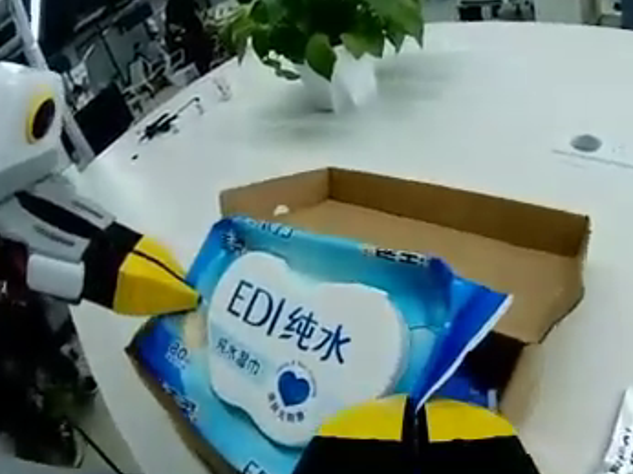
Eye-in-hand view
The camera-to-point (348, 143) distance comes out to 60 centimeters.
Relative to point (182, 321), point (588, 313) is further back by 4 centimeters.
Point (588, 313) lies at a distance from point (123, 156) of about 136 centimeters.
